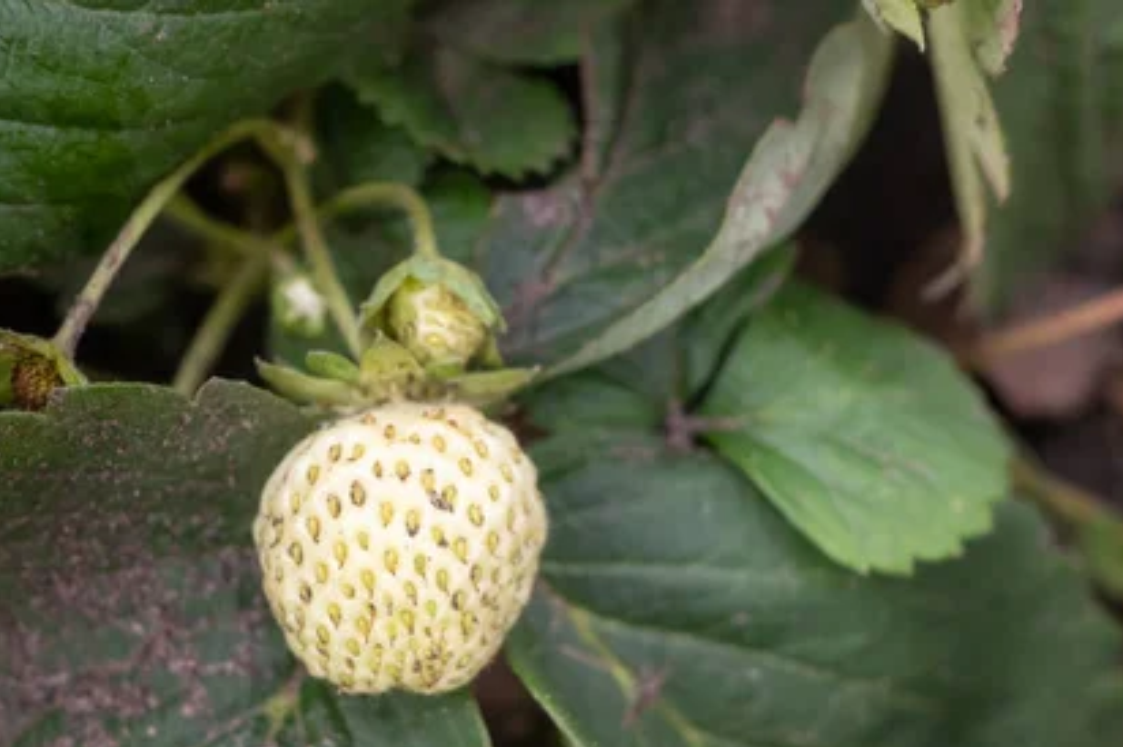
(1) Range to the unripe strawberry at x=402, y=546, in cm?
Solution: The camera is 20.8cm from the unripe strawberry at x=402, y=546.
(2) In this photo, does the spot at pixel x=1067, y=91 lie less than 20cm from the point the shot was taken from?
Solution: nope
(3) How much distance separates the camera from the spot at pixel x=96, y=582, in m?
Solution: About 0.224m.
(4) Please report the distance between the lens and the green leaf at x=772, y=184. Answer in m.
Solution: 0.227m or so.
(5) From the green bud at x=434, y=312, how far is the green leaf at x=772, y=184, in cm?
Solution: Around 3.5cm, point to point.
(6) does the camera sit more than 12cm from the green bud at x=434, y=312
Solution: yep
